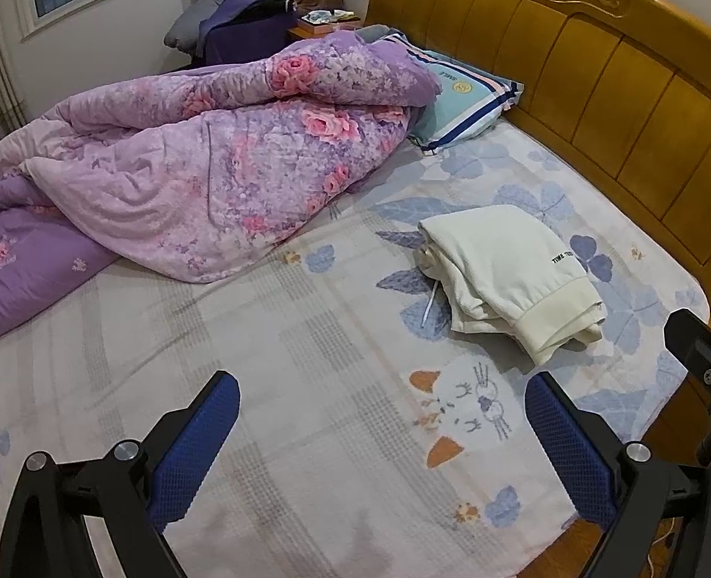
Question: So how far away from us is the spot at (418, 358) in this picture (millimeters)?
Answer: About 606mm.

Question: So how far away from us is the spot at (505, 114) in this picture (millimeters)?
Answer: About 1016mm.

Question: So how far away from us is the spot at (539, 554) in this picture (millimeters)?
Answer: About 406mm.

Question: So how far away from us is the spot at (260, 492) in this picture (millimeters)?
Answer: About 469mm.

Question: So how far away from us is the spot at (495, 22) in this picture (millimeters)?
Answer: About 886mm.

Question: So how far away from us is the spot at (239, 492) in this picture (millimeters)?
Answer: About 465mm.

